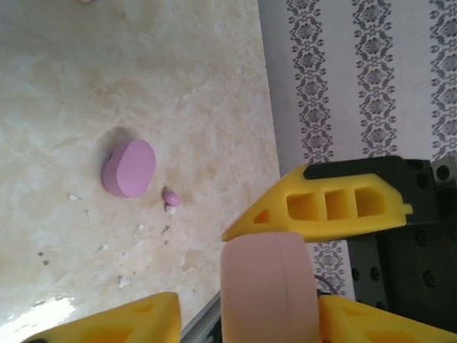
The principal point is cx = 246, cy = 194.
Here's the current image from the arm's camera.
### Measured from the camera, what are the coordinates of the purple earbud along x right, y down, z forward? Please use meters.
(-0.087, 0.005, 0.361)

